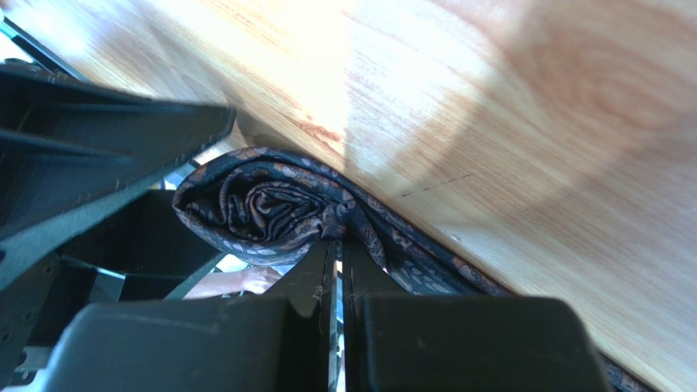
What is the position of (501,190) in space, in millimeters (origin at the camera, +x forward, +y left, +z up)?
(71, -32, 1)

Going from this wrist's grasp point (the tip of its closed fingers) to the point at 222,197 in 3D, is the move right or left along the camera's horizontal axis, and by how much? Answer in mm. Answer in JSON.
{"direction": "left", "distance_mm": 45}

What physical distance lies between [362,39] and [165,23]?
0.085 metres

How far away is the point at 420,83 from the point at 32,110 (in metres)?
0.136

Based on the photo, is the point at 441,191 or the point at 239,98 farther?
the point at 239,98

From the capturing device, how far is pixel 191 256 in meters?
0.185

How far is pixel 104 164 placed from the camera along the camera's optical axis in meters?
0.114

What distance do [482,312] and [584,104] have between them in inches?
1.28

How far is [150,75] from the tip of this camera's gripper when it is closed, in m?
0.131

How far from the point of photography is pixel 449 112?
0.207 feet

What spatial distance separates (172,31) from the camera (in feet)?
0.378

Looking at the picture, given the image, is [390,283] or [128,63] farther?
[128,63]

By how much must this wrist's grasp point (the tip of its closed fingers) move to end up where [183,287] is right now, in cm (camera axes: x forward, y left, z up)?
(3.4, 8.4, -3.2)

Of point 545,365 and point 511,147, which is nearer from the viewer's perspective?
point 545,365

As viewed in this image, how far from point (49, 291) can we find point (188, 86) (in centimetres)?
10.5

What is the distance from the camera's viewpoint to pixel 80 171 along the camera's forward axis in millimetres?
112

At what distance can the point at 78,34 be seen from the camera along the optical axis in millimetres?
211

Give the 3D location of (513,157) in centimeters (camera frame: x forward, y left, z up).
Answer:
(6.2, -3.0, 0.7)

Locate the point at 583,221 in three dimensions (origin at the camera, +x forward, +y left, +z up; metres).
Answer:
(0.063, -0.043, -0.005)

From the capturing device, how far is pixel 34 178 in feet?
0.365

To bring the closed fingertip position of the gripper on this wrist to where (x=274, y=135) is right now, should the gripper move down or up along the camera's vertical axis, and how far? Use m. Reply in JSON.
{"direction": "up", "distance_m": 0.040}

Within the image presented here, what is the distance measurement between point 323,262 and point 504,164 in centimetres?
5.7

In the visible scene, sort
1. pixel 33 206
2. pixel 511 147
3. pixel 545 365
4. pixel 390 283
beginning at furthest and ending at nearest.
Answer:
1. pixel 33 206
2. pixel 390 283
3. pixel 511 147
4. pixel 545 365

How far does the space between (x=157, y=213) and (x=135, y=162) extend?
0.089m

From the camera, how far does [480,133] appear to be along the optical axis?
63 mm

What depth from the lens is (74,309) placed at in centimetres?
16.2

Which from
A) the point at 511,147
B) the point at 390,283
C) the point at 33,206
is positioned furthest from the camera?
the point at 33,206
